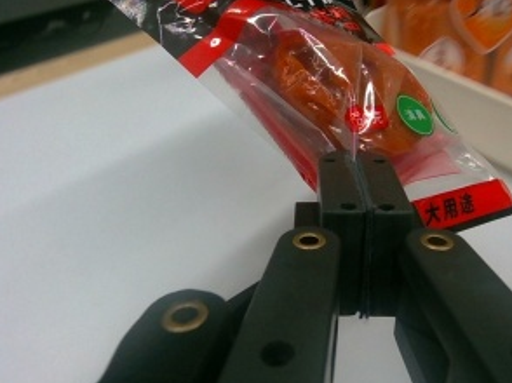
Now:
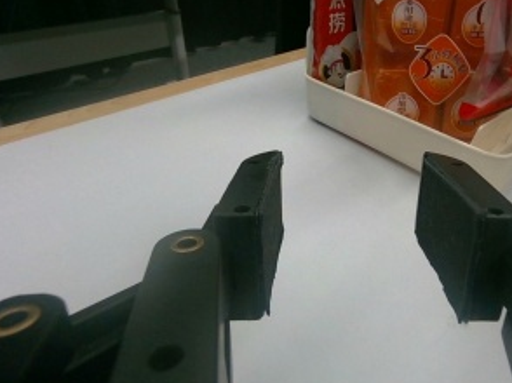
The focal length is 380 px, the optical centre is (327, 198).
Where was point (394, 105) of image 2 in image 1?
[432, 55]
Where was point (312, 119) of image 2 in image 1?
hidden
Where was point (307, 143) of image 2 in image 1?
hidden
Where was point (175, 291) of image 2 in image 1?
on the gripper
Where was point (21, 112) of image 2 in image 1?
[0, 65]
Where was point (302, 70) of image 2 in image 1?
hidden
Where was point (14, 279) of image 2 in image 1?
out of view
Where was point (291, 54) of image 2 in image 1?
out of view
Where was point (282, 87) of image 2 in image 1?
hidden
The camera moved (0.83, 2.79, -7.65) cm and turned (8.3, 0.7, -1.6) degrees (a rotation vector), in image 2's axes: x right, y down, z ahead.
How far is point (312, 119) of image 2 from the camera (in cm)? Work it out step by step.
Match in image 1: hidden, so can't triangulate
Estimated depth ≈ 41.7 cm
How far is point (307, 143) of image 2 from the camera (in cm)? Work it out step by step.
Match in image 1: hidden, so can't triangulate
Estimated depth ≈ 37.5 cm
